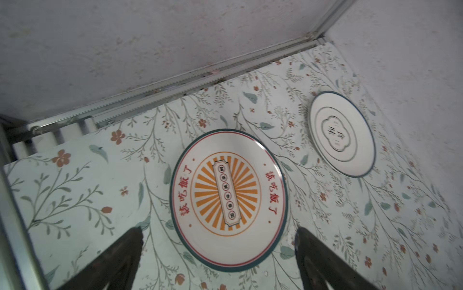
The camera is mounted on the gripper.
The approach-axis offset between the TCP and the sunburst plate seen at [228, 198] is 115 mm.
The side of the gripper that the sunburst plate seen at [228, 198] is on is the right.
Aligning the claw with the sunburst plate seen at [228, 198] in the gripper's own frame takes 11 mm to the right and 85 mm down.
